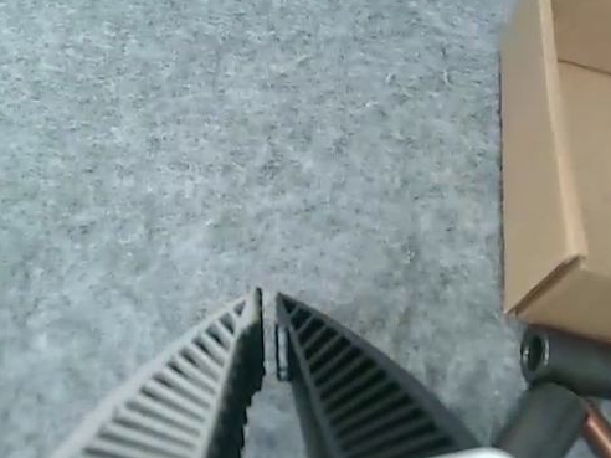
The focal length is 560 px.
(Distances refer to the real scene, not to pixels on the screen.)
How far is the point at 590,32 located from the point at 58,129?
0.226 m

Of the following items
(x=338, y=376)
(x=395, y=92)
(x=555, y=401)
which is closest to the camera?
(x=338, y=376)

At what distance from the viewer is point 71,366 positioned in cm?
15.7

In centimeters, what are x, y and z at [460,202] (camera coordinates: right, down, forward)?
(5.5, -0.9, 19.9)

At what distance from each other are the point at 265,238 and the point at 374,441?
102 mm

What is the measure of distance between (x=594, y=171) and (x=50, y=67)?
21.5 centimetres

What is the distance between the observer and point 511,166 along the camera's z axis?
20.1 centimetres

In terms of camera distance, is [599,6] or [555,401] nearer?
[555,401]

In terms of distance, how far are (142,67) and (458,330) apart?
0.479ft

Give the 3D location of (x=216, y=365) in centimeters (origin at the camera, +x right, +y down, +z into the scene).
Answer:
(-1.7, 2.6, 10.6)

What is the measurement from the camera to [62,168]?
0.617 feet

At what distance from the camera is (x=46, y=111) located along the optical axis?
198 mm

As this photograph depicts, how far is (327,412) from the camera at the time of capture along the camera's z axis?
0.308 feet

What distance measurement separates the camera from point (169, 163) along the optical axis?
0.631 ft

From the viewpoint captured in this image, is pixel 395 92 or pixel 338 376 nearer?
pixel 338 376

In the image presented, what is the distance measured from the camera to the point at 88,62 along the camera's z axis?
8.24 inches

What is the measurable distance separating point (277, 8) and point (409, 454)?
19.4cm

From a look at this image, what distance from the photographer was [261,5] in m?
0.230

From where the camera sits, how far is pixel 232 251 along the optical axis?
17.8 cm

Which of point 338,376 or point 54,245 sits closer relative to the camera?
point 338,376

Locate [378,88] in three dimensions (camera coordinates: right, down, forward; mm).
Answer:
(29, -56, 221)

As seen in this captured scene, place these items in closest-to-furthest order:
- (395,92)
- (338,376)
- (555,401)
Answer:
(338,376) → (555,401) → (395,92)

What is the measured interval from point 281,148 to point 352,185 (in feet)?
0.094
